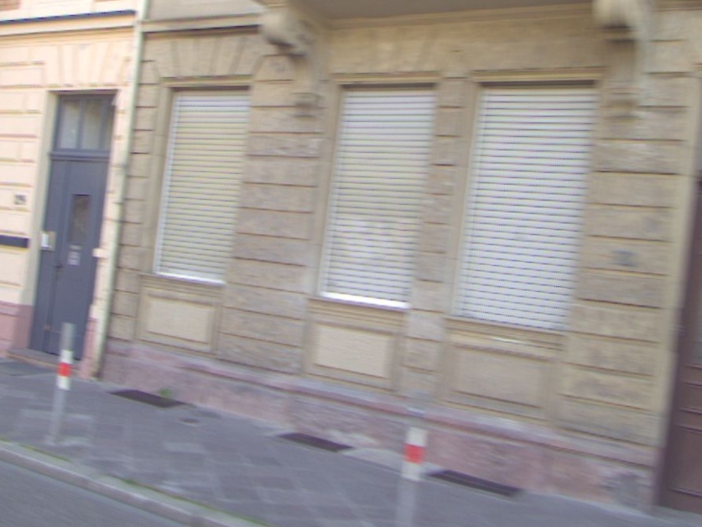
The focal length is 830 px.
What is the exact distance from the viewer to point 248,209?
881 centimetres

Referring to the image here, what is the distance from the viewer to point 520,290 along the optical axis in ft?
24.8

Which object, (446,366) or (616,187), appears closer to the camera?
(616,187)

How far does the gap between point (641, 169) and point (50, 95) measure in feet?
24.2

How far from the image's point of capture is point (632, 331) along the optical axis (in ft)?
22.3

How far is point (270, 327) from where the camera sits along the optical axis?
28.0 feet

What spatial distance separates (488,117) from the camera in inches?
308

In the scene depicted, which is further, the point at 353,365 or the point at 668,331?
the point at 353,365

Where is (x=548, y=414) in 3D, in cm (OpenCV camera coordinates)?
(169, 125, 712)

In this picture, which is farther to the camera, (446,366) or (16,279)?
(16,279)

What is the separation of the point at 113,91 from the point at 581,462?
683cm

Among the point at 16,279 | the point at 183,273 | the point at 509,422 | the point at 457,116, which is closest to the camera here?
the point at 509,422

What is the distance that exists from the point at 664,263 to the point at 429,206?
7.01 feet

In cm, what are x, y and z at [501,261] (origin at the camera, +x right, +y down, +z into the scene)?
(138, -2, 765)

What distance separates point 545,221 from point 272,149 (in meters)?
2.93

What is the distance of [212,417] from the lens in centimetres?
823

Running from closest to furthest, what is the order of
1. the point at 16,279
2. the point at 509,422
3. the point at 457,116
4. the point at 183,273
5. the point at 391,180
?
the point at 509,422 < the point at 457,116 < the point at 391,180 < the point at 183,273 < the point at 16,279

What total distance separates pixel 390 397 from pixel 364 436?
436mm

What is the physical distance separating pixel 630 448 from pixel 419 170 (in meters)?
3.12

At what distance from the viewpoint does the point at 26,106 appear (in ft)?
35.1

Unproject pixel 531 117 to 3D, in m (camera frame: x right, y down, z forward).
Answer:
(1.63, -1.27, 7.65)

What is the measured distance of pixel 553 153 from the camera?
24.7 ft

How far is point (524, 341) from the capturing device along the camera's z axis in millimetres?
7285
